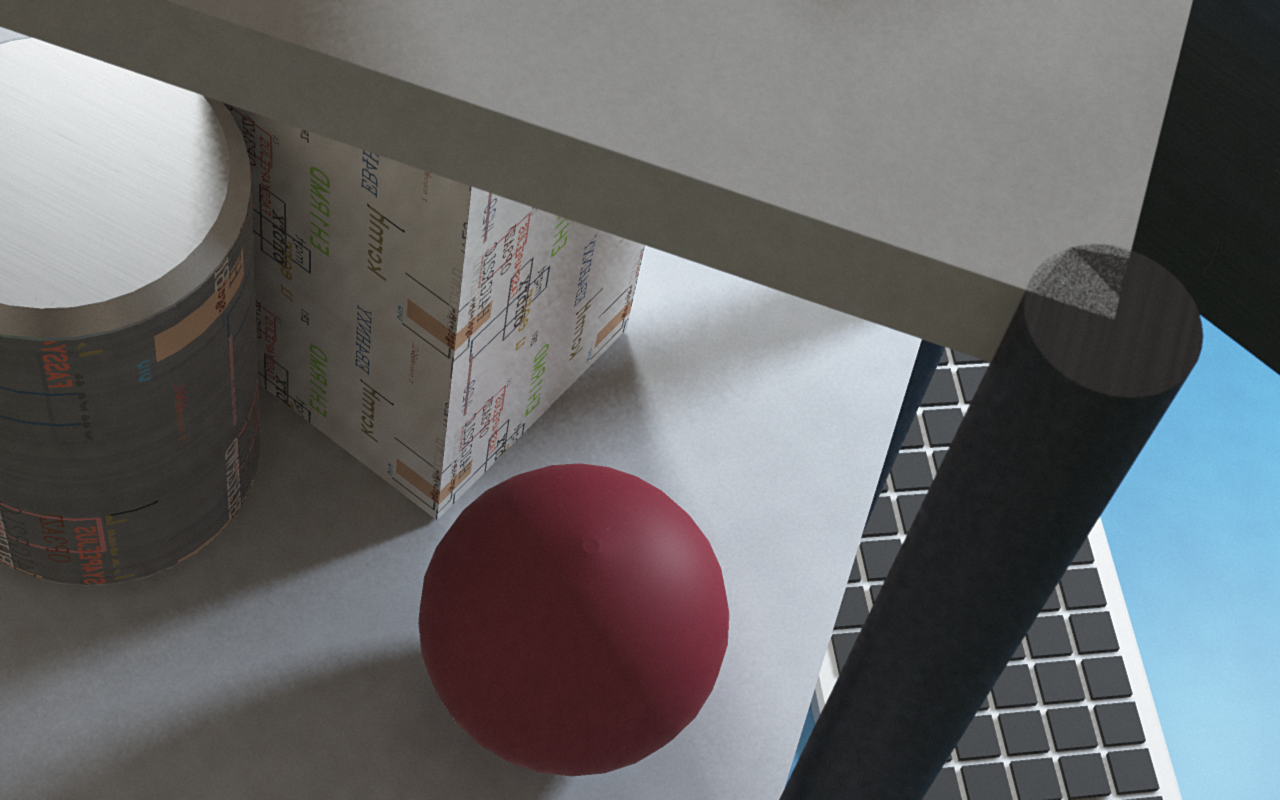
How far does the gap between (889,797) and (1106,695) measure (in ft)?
1.805

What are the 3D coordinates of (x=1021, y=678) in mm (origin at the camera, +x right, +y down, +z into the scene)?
(144, 105, 837)

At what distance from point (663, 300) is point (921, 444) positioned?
341mm

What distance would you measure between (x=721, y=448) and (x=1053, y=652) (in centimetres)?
34.1

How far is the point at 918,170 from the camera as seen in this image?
23.1cm

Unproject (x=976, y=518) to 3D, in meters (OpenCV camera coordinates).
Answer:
(0.037, 0.013, 0.246)

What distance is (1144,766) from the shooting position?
824 millimetres

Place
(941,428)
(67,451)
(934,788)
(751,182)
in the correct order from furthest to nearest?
1. (941,428)
2. (934,788)
3. (67,451)
4. (751,182)

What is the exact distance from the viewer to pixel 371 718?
1.624 feet

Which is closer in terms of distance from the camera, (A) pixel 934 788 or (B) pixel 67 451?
(B) pixel 67 451

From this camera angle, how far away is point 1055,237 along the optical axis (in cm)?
22.9

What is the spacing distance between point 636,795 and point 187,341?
145 millimetres

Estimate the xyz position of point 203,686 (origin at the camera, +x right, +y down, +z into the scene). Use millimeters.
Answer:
(-97, 64, 494)

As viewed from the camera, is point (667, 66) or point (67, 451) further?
point (67, 451)

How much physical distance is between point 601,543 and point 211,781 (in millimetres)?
106

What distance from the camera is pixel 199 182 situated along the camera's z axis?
43.1 cm

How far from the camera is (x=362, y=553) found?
0.516 metres

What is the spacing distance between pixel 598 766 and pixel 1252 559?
505mm

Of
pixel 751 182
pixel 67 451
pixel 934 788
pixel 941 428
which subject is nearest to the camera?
pixel 751 182

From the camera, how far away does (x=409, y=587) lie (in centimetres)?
51.3

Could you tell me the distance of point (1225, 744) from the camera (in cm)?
85.2

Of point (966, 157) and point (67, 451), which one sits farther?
point (67, 451)

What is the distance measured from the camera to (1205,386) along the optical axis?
37.03 inches
